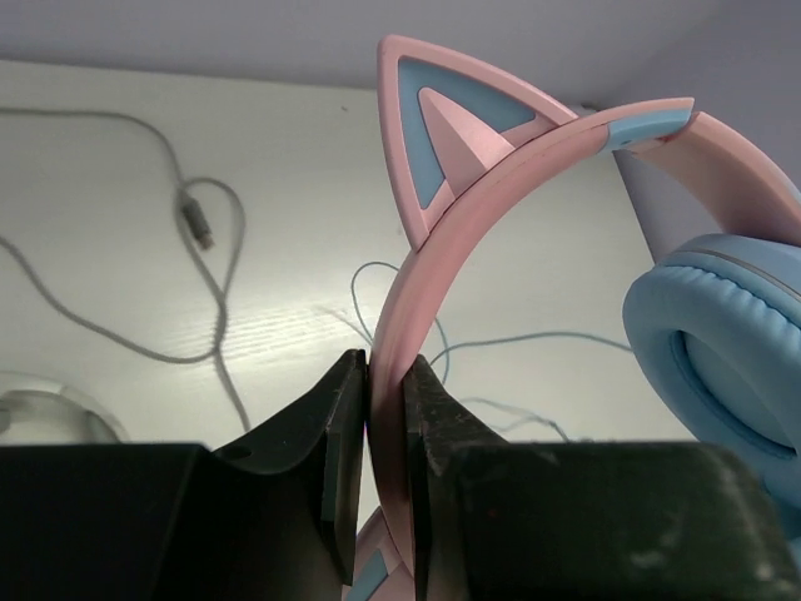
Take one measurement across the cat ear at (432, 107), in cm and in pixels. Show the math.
True size ≈ 4.1 cm
Edges: (380, 44), (486, 172)
Size in the image = √((486 - 380)² + (172 - 44)²) = 166 px
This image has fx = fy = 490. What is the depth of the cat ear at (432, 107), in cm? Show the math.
Distance = focal length × true size / size in the image = 490 × 4.1 / 166 = 12.1 cm
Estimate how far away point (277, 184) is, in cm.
51.2
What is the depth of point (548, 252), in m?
0.68
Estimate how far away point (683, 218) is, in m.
0.74
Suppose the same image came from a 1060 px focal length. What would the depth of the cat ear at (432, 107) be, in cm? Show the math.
Distance = focal length × true size / size in the image = 1060 × 4.1 / 166 = 26.2 cm
